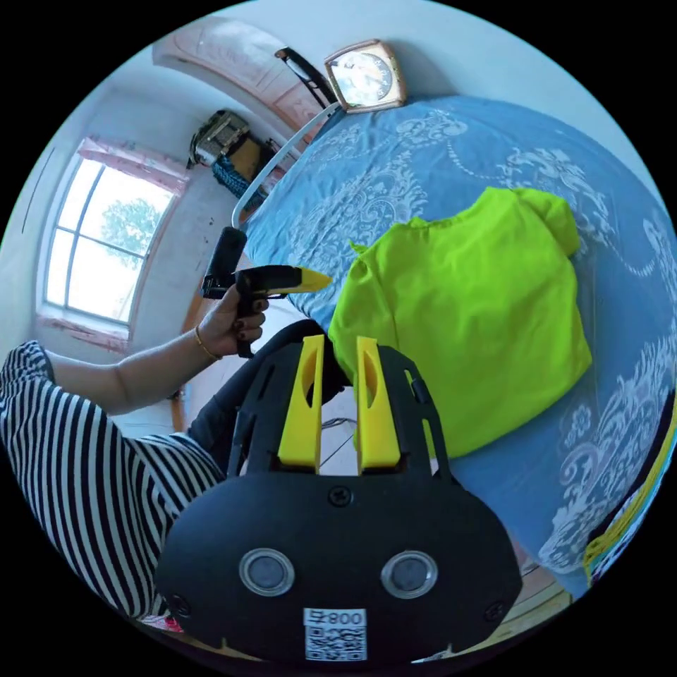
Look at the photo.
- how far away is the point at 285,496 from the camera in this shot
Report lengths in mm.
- 43 mm
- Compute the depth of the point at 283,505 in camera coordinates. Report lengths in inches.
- 1.6 in
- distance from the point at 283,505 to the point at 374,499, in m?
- 0.024 m
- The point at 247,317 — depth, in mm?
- 251 mm
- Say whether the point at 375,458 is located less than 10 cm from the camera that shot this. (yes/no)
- yes
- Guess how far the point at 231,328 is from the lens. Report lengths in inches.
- 9.9 in
